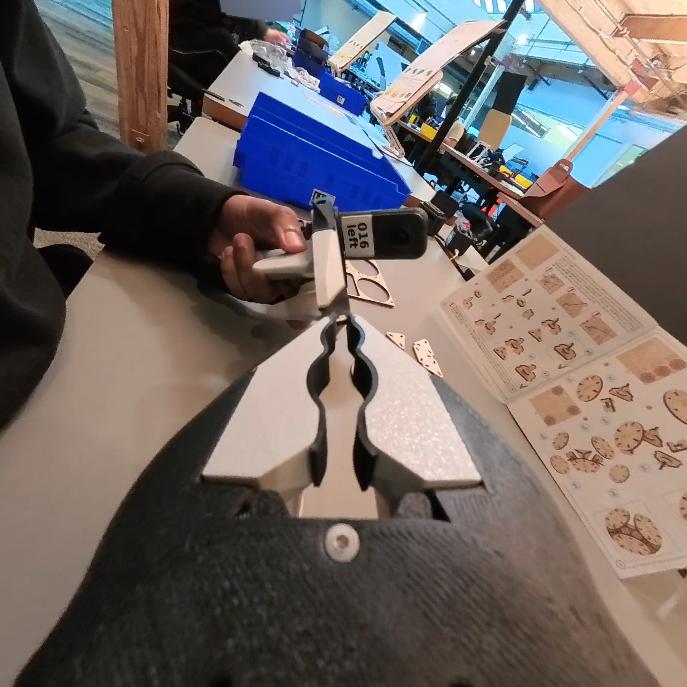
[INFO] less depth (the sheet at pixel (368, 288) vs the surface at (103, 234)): The surface at (103, 234)
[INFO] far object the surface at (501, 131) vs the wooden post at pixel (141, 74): The surface at (501, 131)
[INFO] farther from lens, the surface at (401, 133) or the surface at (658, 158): The surface at (401, 133)
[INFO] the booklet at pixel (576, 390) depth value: 12.9 inches
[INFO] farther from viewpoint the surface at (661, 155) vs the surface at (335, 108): The surface at (335, 108)
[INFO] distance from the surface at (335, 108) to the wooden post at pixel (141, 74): 36.5 inches
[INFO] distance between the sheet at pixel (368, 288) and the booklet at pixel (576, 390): 11.2 inches
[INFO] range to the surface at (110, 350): 8.2 inches
